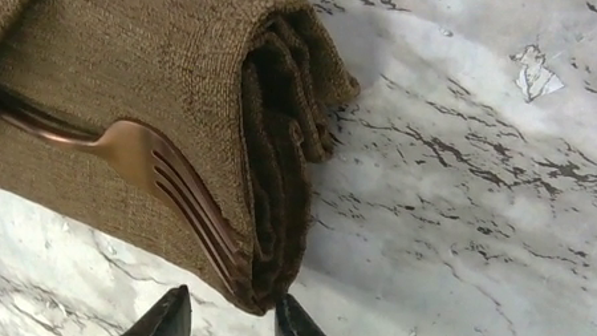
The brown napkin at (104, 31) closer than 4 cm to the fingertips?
No
